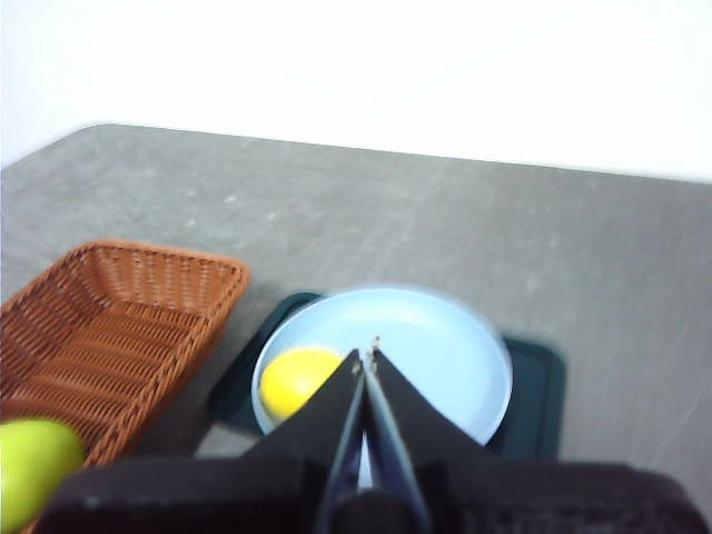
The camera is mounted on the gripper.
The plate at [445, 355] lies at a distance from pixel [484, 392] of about 0.049 metres.
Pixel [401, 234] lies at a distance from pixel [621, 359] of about 0.274 metres.
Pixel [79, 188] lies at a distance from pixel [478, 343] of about 0.644 metres.
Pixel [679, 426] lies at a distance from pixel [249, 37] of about 0.743 metres.
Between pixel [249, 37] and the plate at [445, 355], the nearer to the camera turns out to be the plate at [445, 355].
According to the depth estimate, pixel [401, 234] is 0.604 metres from the camera.
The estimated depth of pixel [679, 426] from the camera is 0.374 metres.
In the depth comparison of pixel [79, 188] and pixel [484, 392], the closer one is pixel [484, 392].
